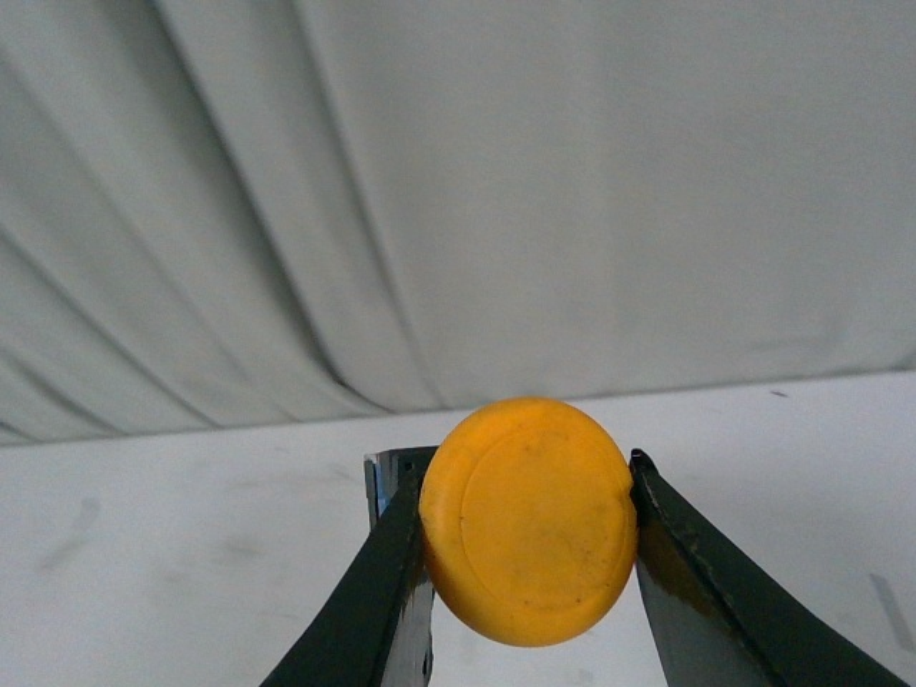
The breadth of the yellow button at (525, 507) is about 0.033 metres.
